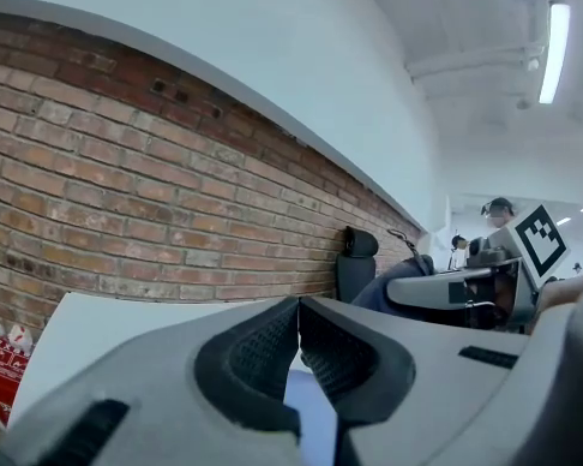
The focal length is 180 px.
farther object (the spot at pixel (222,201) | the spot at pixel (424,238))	the spot at pixel (424,238)
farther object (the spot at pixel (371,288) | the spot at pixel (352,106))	the spot at pixel (352,106)
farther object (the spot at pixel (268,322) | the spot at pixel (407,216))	the spot at pixel (407,216)
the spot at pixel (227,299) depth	0.650 m
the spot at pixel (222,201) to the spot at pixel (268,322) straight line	0.553 m
